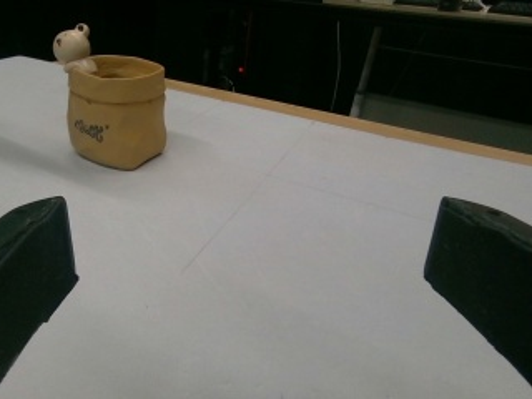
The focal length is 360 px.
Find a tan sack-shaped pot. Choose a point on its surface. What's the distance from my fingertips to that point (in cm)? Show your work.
Where the fingertips would meet: at (247, 220), depth ~ 11.2 cm
Tan sack-shaped pot: at (115, 110), depth ~ 27.5 cm
Forward = object depth - fingertip depth = 27.5 - 11.2 = 16.3 cm
Right of the fingertips ~ -8.7 cm
Down from the fingertips ~ -7.4 cm
Straight-line distance = sqrt(forward**2 + right**2 + down**2) = sqrt(16.3**2 + (-8.7)**2 + (-7.4)**2) = 19.9 cm
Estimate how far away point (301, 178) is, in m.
0.309
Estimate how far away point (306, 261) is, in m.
0.222
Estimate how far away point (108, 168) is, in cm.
30.7
